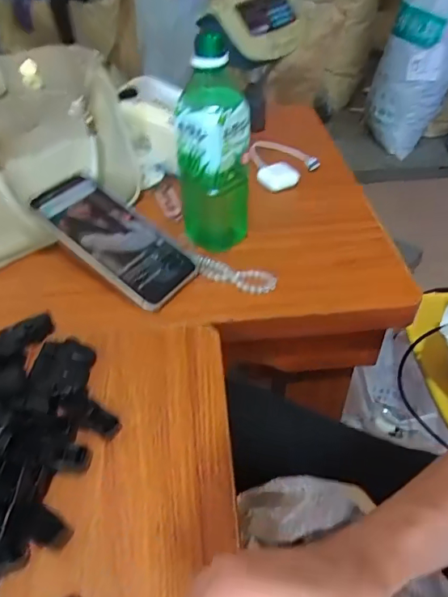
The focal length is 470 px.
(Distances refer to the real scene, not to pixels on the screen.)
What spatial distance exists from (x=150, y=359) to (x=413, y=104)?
1.703 metres

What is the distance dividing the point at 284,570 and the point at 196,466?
144mm

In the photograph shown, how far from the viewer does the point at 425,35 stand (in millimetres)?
1559

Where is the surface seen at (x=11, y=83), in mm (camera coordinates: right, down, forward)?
(-219, -222, 486)

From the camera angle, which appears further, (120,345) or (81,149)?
(81,149)

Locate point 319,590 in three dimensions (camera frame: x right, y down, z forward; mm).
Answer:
(40, 122, 196)

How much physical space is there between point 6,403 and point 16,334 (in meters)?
0.081

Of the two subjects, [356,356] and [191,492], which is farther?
[356,356]

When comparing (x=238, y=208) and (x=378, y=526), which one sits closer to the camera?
(x=378, y=526)

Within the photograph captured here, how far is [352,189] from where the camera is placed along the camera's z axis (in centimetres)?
57.7

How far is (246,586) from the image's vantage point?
7.62 inches

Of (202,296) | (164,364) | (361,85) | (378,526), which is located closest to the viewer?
(378,526)

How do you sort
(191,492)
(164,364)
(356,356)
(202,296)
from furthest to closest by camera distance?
(356,356) → (202,296) → (164,364) → (191,492)

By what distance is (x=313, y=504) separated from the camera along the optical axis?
0.402 metres

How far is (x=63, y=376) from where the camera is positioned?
14.75 inches

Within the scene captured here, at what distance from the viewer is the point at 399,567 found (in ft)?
0.767

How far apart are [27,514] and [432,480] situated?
25.0 cm

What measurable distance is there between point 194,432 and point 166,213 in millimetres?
287

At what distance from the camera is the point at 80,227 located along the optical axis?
456mm

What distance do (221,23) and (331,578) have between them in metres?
1.078

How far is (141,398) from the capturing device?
0.376 meters

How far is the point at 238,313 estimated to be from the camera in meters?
0.447

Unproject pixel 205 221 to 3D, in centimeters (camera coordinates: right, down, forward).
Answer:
(-1.9, -8.2, 50.2)
